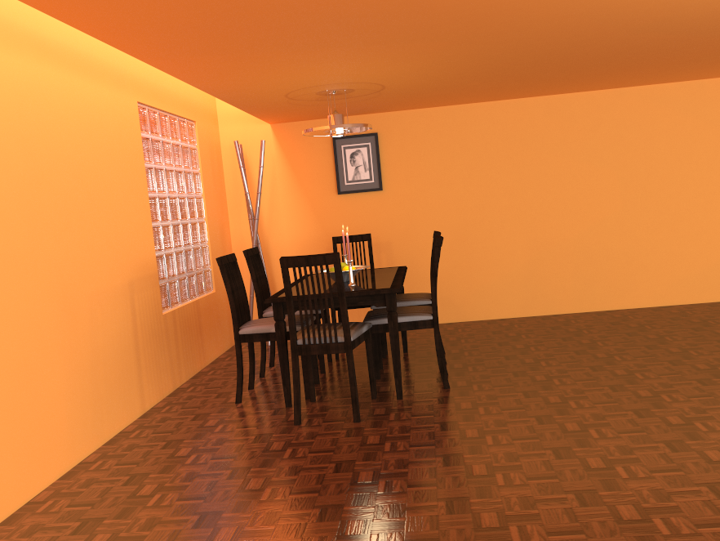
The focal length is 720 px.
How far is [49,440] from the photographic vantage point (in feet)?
9.69

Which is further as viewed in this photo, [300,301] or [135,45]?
[300,301]

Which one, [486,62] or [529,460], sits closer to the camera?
[529,460]

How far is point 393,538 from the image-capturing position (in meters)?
2.17

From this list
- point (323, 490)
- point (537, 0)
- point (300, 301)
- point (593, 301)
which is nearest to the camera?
point (323, 490)

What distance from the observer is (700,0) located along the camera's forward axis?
2991mm

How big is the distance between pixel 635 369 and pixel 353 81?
2236 mm

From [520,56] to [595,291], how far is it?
2460 millimetres

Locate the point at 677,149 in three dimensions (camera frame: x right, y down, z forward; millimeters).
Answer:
(2448, -927, 5551)

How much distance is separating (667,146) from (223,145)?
11.4ft

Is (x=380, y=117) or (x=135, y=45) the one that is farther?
(x=380, y=117)

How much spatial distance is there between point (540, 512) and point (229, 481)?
1.19 metres

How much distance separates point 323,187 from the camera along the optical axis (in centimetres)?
582

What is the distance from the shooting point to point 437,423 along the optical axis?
3.24m

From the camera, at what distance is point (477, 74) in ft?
14.2

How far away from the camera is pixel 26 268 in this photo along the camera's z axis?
2898 millimetres

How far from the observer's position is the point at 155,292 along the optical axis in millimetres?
4217

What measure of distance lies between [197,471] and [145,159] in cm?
210

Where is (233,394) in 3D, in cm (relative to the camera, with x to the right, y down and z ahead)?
(-73, 71, 415)

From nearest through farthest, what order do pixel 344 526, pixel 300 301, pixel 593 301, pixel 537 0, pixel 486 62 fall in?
pixel 344 526
pixel 537 0
pixel 300 301
pixel 486 62
pixel 593 301

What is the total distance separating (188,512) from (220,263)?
1.63m

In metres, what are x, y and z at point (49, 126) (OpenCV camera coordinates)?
(-1.35, -0.63, 3.18)

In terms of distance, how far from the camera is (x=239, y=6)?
250cm
